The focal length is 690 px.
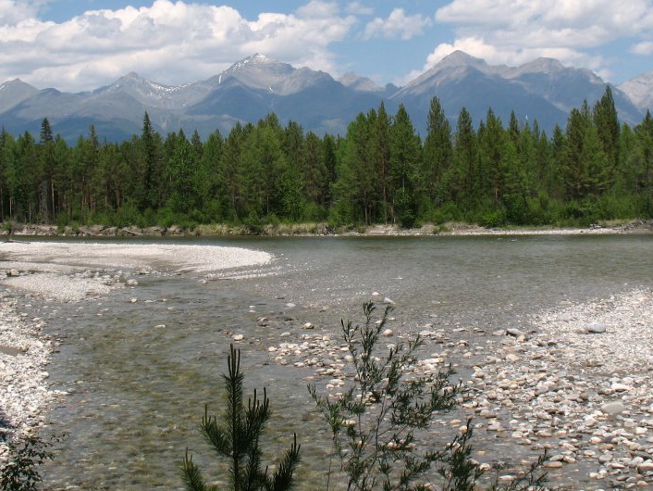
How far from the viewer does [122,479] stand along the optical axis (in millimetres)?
11577

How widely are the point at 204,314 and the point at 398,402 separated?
23948mm

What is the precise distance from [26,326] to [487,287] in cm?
2041

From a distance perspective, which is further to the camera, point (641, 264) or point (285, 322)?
point (641, 264)

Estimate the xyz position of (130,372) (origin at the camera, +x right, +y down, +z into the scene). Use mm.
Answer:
(-5159, 3312, 18941)

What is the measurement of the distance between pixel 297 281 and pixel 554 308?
57.9ft

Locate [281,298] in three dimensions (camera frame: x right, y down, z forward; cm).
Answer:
(-205, 241, 3275)

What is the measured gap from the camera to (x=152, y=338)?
23.7 metres

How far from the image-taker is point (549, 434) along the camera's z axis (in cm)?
1251

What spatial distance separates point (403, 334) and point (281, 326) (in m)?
4.99

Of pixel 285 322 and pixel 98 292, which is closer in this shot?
pixel 285 322

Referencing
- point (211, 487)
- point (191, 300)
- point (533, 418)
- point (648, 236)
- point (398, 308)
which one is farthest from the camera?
point (648, 236)

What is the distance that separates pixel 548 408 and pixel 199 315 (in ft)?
57.2

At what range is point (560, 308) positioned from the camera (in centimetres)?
2612

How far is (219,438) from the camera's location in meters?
4.46

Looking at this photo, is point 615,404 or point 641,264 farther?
point 641,264

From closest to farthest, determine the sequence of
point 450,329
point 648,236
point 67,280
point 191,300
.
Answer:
point 450,329
point 191,300
point 67,280
point 648,236

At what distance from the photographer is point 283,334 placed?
23.3 m

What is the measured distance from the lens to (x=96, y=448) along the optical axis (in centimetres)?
1301

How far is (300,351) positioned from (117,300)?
16243mm

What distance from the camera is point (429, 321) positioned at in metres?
24.6

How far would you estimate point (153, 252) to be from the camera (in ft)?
228

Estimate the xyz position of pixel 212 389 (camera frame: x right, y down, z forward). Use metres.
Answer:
(-2.66, 3.33, 16.74)
